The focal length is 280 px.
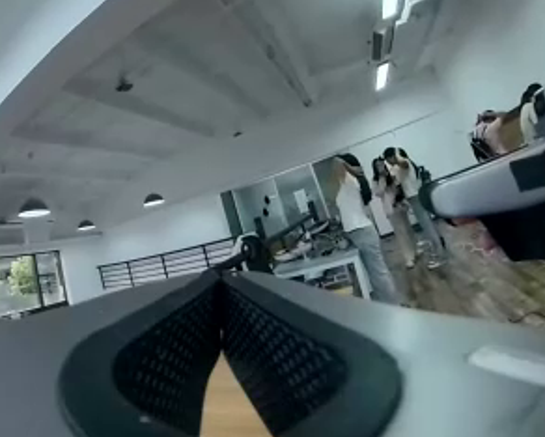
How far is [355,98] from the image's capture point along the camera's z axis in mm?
6172

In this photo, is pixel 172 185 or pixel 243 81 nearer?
pixel 243 81

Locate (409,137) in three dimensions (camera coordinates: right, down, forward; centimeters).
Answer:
(316.9, -170.6, 604.5)

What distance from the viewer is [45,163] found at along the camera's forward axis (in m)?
4.847

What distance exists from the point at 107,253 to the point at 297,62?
7681mm

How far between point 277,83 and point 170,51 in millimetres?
2375

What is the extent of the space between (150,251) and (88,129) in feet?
13.854

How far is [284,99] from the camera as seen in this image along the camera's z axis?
5783 mm

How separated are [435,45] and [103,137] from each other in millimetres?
7095

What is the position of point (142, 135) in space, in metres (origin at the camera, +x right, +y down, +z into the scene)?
(-2.813, -1.727, 5.494)

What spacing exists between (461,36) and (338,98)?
2974 mm

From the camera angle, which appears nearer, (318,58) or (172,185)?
(318,58)

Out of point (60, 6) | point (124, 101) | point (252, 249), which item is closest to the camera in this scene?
point (60, 6)

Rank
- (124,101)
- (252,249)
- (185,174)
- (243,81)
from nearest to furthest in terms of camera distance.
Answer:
1. (252,249)
2. (124,101)
3. (243,81)
4. (185,174)

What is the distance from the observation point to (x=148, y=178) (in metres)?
7.444

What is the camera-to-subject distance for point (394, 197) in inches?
148.47

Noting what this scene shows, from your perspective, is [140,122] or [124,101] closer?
[124,101]

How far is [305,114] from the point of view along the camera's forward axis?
649.2 cm

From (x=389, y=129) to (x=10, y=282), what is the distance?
33.458 feet

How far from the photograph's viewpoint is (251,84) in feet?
15.512

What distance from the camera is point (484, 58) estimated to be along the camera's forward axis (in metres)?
3.988

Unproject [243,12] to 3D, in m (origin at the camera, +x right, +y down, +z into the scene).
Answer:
(-0.277, -2.376, 2.682)

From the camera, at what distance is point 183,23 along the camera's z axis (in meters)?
2.657
